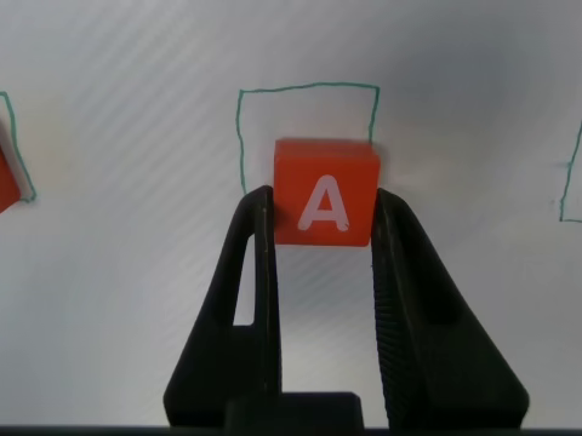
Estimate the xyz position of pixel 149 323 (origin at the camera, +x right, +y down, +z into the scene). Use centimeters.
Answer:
(-5.6, 4.2, 15.5)

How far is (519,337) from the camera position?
16.2cm

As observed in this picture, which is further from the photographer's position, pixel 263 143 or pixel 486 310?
pixel 486 310

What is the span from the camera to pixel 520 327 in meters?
0.160

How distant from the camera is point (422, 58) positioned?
11.0 cm

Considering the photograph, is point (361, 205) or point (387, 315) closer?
point (387, 315)

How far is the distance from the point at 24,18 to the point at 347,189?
0.100m

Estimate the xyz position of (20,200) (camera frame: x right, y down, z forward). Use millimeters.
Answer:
(-91, -6, 130)

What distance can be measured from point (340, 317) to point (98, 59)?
0.121m

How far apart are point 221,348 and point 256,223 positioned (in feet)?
0.129

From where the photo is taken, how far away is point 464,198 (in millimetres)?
131

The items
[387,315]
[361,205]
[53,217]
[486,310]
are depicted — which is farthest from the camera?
[486,310]

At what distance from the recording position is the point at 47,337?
0.519 ft

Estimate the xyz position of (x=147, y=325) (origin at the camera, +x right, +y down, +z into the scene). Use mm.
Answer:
(-57, 43, 156)

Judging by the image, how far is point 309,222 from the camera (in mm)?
115

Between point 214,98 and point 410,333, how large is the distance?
0.272ft

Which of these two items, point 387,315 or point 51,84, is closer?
point 387,315

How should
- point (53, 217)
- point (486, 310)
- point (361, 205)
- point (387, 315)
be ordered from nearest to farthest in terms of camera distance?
point (387, 315) < point (361, 205) < point (53, 217) < point (486, 310)

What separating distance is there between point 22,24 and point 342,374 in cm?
16.7

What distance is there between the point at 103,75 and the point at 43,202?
0.050 metres

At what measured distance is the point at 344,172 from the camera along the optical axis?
108 mm

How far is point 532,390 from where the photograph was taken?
178 mm

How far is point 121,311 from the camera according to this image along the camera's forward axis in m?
0.152
